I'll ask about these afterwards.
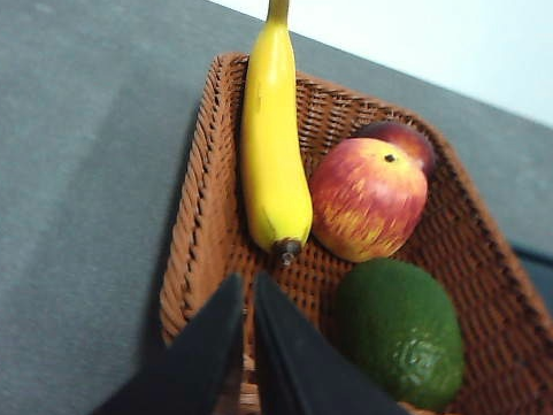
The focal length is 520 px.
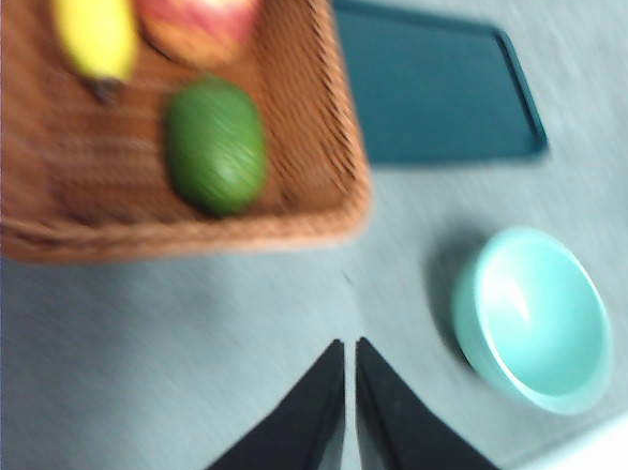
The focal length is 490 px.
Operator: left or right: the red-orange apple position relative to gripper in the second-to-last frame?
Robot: right
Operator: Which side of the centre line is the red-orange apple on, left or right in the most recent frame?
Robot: left
